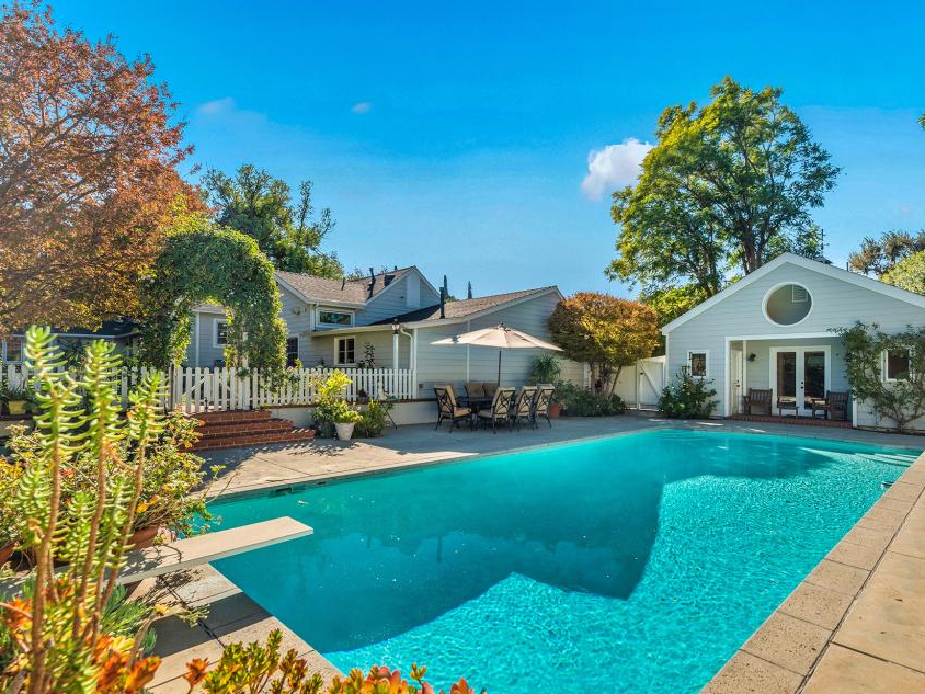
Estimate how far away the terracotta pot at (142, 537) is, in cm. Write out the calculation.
Edges: (129, 541), (158, 532)
True size ≈ 23.1 cm
Size in pixels = √((158 - 129)² + (541 - 532)²) = 30 px
Focal length ≈ 480 px
Depth = focal length × true size / size in pixels = 480 × 23.1 / 30 = 369.6 cm
